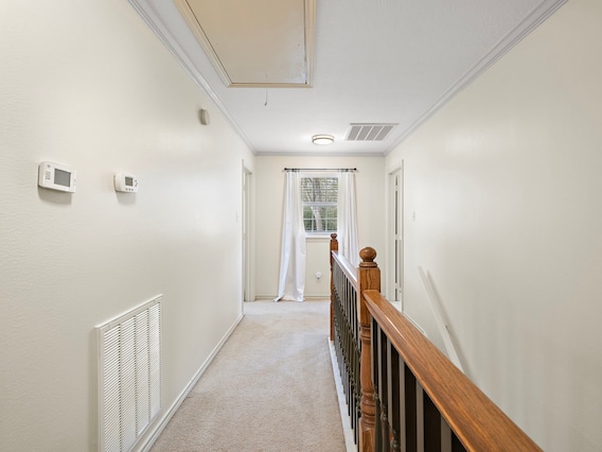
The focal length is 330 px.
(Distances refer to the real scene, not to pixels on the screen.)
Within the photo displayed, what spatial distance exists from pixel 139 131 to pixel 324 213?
3.94 m

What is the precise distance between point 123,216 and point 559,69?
2.22 m

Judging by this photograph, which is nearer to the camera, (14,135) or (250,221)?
(14,135)

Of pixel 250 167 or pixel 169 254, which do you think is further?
pixel 250 167

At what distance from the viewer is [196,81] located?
2.46 m

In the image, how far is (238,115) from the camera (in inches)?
133

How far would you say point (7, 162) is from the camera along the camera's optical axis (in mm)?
959

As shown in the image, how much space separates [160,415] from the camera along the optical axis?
1916 millimetres

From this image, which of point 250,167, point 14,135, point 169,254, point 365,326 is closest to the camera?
point 14,135

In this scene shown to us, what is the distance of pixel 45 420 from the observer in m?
1.10

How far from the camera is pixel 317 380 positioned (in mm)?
2550

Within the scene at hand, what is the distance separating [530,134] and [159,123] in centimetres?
210

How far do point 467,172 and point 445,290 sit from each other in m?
1.10

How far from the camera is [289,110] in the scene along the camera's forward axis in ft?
10.7

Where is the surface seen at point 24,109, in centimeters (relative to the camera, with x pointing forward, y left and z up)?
(102, 83, 35)

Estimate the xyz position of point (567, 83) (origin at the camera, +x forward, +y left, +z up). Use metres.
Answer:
(1.52, -1.28, 0.68)

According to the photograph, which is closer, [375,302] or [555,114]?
[375,302]

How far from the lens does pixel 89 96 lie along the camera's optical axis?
130 cm

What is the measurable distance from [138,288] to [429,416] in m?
1.46

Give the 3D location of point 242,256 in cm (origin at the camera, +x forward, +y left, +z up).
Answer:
(427, 76, -39)

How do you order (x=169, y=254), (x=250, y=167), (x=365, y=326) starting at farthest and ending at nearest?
(x=250, y=167), (x=169, y=254), (x=365, y=326)

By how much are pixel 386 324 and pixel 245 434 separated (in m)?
1.49

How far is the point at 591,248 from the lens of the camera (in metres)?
1.39
